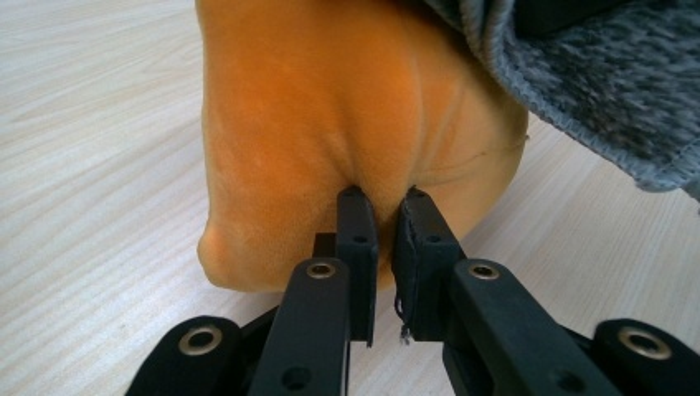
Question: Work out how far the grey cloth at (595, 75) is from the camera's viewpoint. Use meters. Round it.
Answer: 0.09 meters

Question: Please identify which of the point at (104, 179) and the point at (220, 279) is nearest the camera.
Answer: the point at (220, 279)

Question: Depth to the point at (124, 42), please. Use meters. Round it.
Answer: 0.25 meters

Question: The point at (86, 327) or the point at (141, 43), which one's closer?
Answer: the point at (86, 327)

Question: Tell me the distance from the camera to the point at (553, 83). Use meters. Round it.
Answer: 0.09 meters

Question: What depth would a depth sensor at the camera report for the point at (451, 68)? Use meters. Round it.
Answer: 0.10 meters

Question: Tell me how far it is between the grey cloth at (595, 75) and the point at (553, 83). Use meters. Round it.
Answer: 0.01 meters

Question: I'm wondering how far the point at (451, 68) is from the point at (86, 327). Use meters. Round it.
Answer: 0.16 meters

